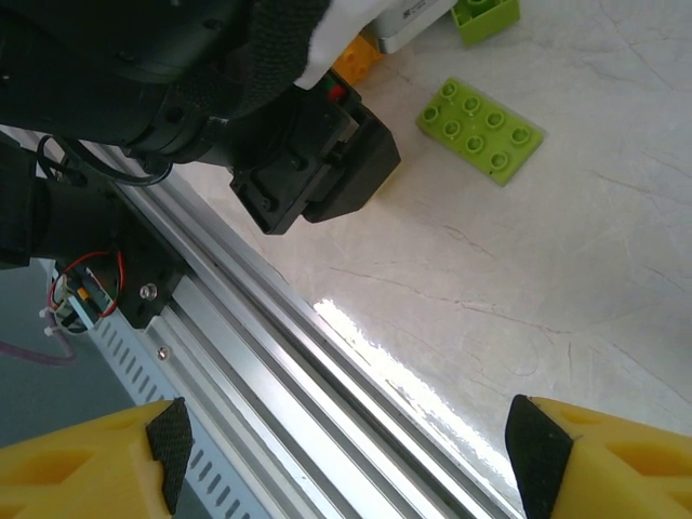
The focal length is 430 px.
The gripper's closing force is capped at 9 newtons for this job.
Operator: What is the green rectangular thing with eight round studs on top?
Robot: A toy building brick
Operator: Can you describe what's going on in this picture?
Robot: A camera looks down on a pale, marble-patterned surface with green toy bricks near the top. Black robotic equipment with cables sits at the upper left, beside a long silver metal rail running diagonally. Two yellow gripper fingers with dark pads poke in at the bottom corners.
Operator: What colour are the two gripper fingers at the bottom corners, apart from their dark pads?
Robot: Yellow
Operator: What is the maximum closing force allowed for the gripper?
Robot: The maximum closing force is 9 newtons.
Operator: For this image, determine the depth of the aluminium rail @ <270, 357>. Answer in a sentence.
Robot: The aluminium rail @ <270, 357> appears at a camera distance of 11.3 inches.
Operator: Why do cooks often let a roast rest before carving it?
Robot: Resting helps the meat hold on to more of its juices when it is cut.
